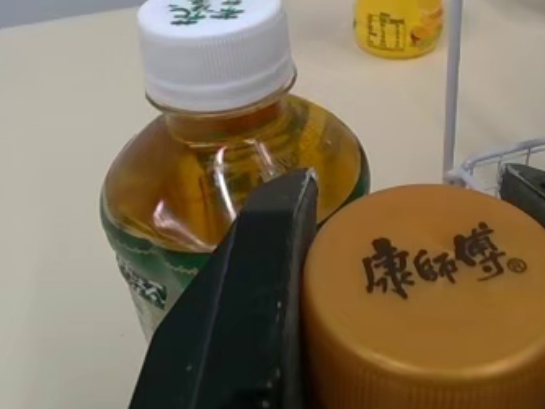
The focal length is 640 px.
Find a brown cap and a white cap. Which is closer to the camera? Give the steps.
Brown cap: at (439, 292), depth ≈ 6.6 cm
White cap: at (214, 36), depth ≈ 11.4 cm
Comparison: 6.6 < 11.4
Closer to the camera: brown cap
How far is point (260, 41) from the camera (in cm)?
11.8
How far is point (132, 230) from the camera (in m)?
0.13
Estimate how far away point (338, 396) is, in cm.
6.4
